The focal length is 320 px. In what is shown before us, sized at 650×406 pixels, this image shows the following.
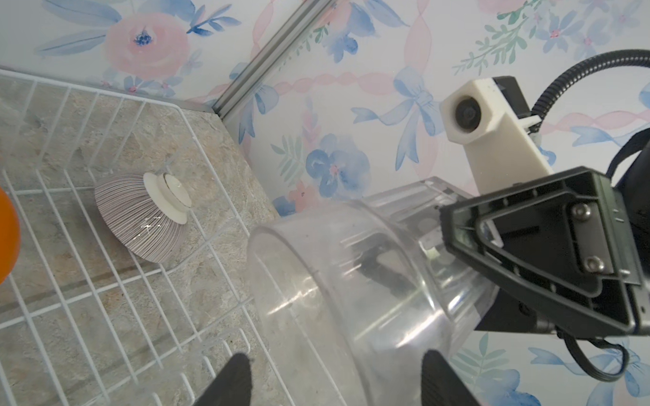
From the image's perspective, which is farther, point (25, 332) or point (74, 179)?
point (74, 179)

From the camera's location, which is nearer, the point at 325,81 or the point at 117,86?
the point at 117,86

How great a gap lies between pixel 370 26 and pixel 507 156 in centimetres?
54.3

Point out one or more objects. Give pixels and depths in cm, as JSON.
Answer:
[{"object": "small pale ribbed bowl", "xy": [144, 218], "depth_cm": 34.4}]

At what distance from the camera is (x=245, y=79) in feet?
2.387

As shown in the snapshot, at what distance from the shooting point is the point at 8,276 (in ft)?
0.959

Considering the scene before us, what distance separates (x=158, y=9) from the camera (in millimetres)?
475

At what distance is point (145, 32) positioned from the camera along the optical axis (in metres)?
0.495

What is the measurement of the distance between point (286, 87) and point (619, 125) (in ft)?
2.052

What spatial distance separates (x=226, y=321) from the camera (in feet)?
1.456

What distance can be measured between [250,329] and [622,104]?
0.667m

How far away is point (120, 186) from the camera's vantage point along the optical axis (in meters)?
0.346

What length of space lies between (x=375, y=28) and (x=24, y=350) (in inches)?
26.37

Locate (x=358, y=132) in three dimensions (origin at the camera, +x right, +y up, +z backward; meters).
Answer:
(0.072, 0.142, -0.677)

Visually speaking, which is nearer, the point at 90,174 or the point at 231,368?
the point at 231,368

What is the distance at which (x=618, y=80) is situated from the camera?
489 mm

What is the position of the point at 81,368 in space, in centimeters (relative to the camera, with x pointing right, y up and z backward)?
(-21.6, -13.6, -29.9)

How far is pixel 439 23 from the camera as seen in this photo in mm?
586
